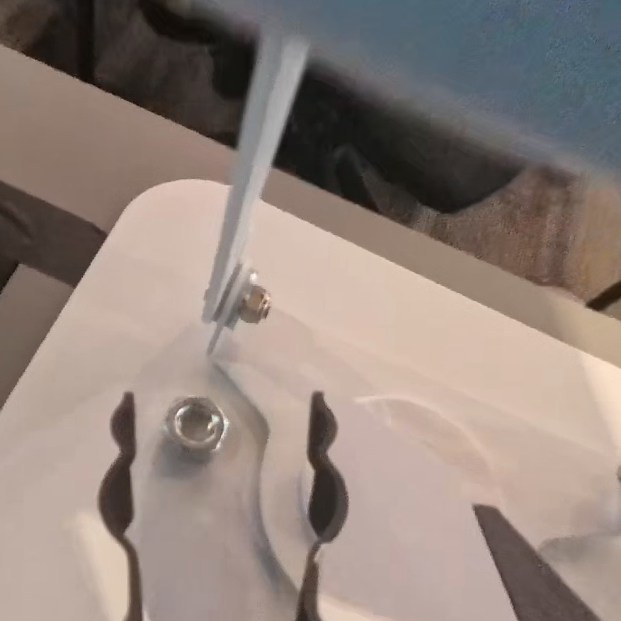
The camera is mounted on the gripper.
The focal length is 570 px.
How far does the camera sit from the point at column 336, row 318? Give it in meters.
Its depth is about 0.195 meters.

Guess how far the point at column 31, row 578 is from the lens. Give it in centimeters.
Looks like 6.6 centimeters.

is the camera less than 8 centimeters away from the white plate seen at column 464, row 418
no

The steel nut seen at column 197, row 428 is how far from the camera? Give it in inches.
6.2 inches from the camera.

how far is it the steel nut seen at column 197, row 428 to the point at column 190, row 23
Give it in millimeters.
roughly 808 millimeters

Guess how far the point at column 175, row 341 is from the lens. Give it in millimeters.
Close to 172 millimeters.

